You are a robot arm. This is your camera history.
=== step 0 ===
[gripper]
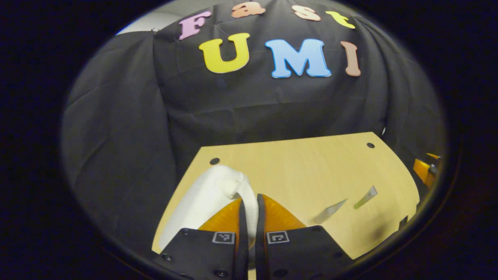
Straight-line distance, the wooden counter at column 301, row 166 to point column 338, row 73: 90.5 cm.
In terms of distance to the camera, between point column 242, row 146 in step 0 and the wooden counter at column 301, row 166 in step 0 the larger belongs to point column 242, row 146 in step 0.
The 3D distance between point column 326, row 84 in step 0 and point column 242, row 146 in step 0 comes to 84.9 cm.
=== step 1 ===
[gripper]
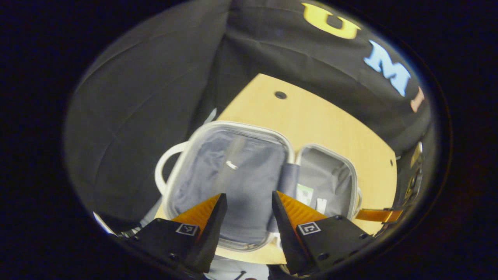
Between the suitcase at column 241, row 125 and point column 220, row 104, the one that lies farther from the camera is point column 220, row 104.
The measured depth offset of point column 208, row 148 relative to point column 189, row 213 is 19.9 cm.
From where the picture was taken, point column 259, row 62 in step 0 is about 79.4 cm away.
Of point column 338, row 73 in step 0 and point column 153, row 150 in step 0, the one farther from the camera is point column 153, row 150 in step 0.
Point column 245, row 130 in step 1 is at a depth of 30.4 cm.
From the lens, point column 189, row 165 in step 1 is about 24.9 cm away.
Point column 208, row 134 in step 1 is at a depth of 29.4 cm.
